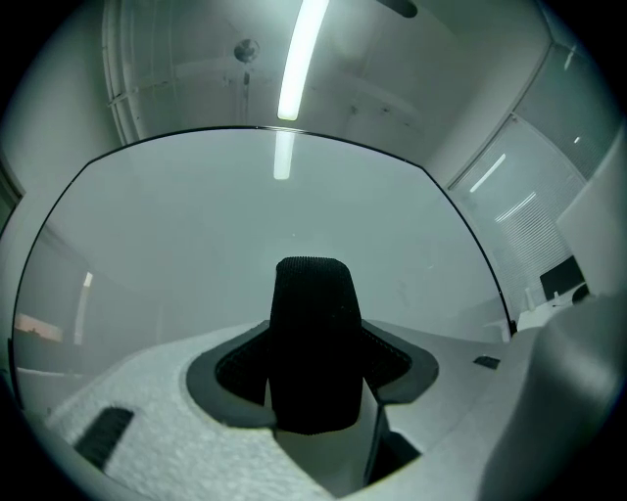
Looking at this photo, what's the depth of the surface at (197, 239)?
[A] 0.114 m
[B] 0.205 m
A
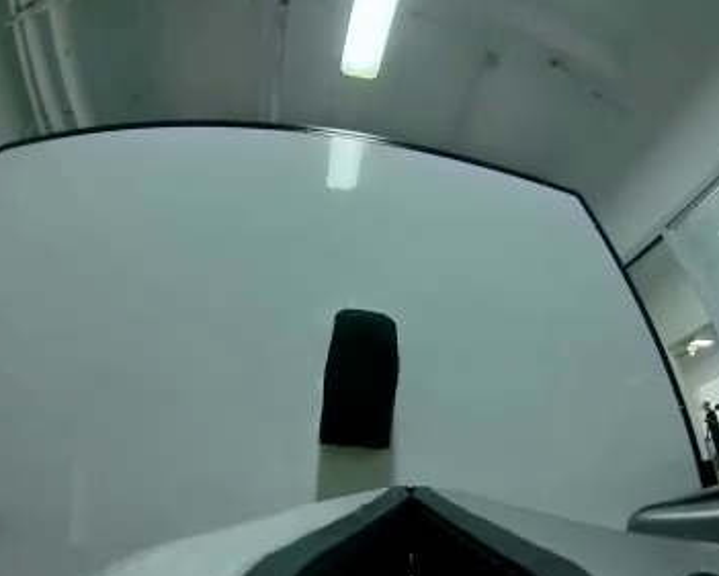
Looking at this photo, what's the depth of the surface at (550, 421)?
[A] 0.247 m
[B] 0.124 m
A
